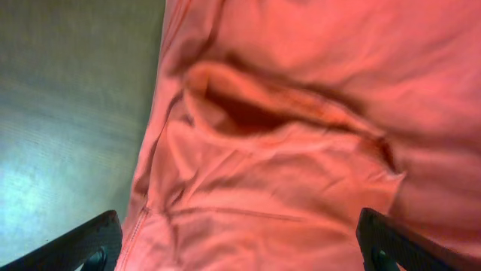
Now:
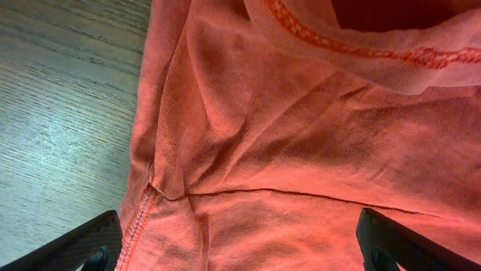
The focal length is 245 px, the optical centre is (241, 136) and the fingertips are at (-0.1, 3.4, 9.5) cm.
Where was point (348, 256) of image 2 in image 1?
[269, 252]
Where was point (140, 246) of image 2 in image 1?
[137, 244]
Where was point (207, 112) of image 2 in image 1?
[177, 166]
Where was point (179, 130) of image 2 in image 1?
[162, 176]
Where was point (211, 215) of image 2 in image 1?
[180, 225]
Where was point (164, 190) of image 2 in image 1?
[153, 209]
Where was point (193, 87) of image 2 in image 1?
[169, 153]
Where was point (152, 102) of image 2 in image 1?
[147, 161]
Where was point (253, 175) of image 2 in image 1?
[204, 198]
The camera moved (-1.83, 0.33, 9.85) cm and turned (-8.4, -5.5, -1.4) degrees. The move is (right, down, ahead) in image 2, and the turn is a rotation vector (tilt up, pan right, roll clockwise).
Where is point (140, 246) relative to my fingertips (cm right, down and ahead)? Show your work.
Same point in image 1: (137, 244)
Lens distortion: small
Without the rotation = (137, 244) rotated by (8.4, 5.5, 1.4) degrees = (166, 199)
Disparity in y = 199 - 246 = -47 px
Pixels from centre = 199 - 136 = 63 px
Depth = (focal length · move down - pixels from centre · move ahead) / disparity = (245 · 0.33 - 63 · 9.85) / (-47) = (80.85 - 620.55) / (-47) = -539.7 / (-47) = 11.5 cm
Right of the camera = (x - centre x) · depth / focal length = (140 - 241) · 11.5 / 245 = -4.7 cm
Down from the camera = (y - centre y) · depth / focal length = (246 - 136) · 11.5 / 245 = 5.2 cm
Offset = (right, down, depth) - fingertips = (-4.7, 5.2, 11.5) - (-0.1, 3.4, 9.5) = (-4.6, 1.8, 2.0) cm
Is that point where the fingertips would close? no
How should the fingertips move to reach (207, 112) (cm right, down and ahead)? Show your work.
Same point in image 1: (177, 166)
Lens distortion: small
Without the rotation = (177, 166) rotated by (8.4, 5.5, 1.4) degrees = (202, 128)
Disparity in y = 128 - 112 = 16 px
Pixels from centre = 128 - 136 = -8 px
Depth = (focal length · move down - pixels from centre · move ahead) / disparity = (245 · 0.33 - (-8) · 9.85) / 16 = (80.85 - (-78.8)) / 16 = 159.65 / 16 = 10.0 cm
Right of the camera = (x - centre x) · depth / focal length = (207 - 241) · 10.0 / 245 = -1.4 cm
Down from the camera = (y - centre y) · depth / focal length = (112 - 136) · 10.0 / 245 = -1.0 cm
Offset = (right, down, depth) - fingertips = (-1.4, -1.0, 10.0) - (-0.1, 3.4, 9.5) = (-1.3, -4.4, 0.5) cm
Is that point where the fingertips would close? no
